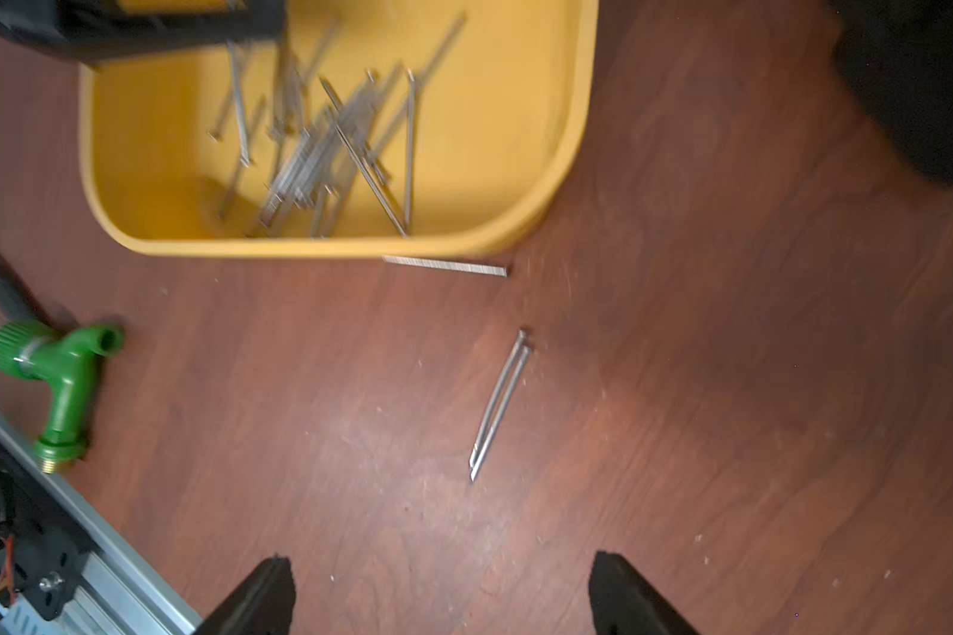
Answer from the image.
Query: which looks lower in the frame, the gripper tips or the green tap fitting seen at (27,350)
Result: The gripper tips.
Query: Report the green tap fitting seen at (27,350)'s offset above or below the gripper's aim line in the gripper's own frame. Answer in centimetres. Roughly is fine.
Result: 4 cm down.
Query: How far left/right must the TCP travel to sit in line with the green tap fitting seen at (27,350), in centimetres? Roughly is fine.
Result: 30 cm to the left.
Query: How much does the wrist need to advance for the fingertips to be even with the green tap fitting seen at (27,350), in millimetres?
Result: 190 mm.
